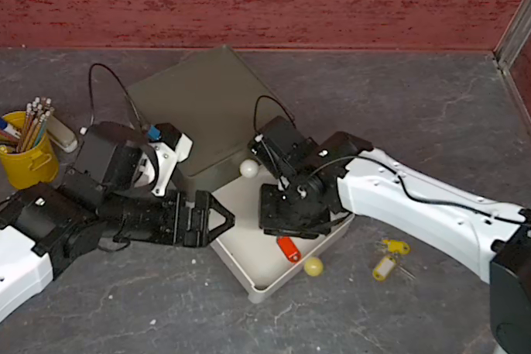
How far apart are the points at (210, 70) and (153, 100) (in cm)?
10.4
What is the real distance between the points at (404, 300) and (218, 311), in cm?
29.7
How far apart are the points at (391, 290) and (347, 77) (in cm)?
46.5
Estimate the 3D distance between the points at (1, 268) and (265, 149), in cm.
35.0
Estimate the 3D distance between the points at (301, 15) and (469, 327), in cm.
65.9
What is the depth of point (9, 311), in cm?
50.4
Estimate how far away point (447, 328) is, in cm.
88.2
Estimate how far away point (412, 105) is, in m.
1.147
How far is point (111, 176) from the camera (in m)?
0.591
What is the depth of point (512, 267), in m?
0.457
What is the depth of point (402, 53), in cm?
124.0
